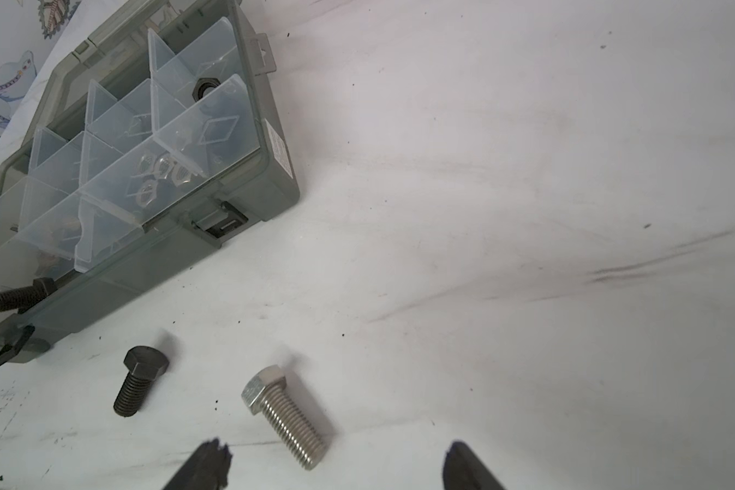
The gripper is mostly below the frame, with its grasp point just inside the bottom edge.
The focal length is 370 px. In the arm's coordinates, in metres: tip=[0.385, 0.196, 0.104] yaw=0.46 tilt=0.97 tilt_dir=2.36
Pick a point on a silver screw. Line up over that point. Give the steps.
Silver screw: at (263, 394)
Going straight down, the gripper lands at: (408, 447)
Error right in the picture ≈ -0.069 m
Error up in the picture ≈ 0.023 m
Picture right, in the arm's axes = (cos(yaw), sin(yaw)) = (cos(0.46), sin(0.46)) = (0.896, 0.444)
Picture up, in the arm's axes = (-sin(yaw), cos(yaw)) = (-0.444, 0.896)
Move = error right × picture right + error up × picture up = -0.069 × (0.896, 0.444) + 0.023 × (-0.444, 0.896) = (-0.072, -0.010) m
Target = tip + move = (0.385, 0.196) + (-0.072, -0.010) = (0.313, 0.186) m
Distance to move = √((-0.072)² + (-0.010)²) = 0.073 m
Lined up already (within 0.02 m)? 0.073 ≥ 0.02, so no
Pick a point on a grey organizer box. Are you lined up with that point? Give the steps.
Grey organizer box: at (151, 165)
Going straight down, the gripper lands at: (408, 447)
Error right in the picture ≈ -0.159 m
Error up in the picture ≈ 0.169 m
Picture right, in the arm's axes = (cos(yaw), sin(yaw)) = (cos(0.46), sin(0.46)) = (0.896, 0.444)
Picture up, in the arm's axes = (-sin(yaw), cos(yaw)) = (-0.444, 0.896)
Move = error right × picture right + error up × picture up = -0.159 × (0.896, 0.444) + 0.169 × (-0.444, 0.896) = (-0.218, 0.081) m
Target = tip + move = (0.385, 0.196) + (-0.218, 0.081) = (0.167, 0.277) m
Distance to move = √((-0.218)² + 0.081²) = 0.233 m
Lined up (within 0.02 m)? 0.233 ≥ 0.02, so no
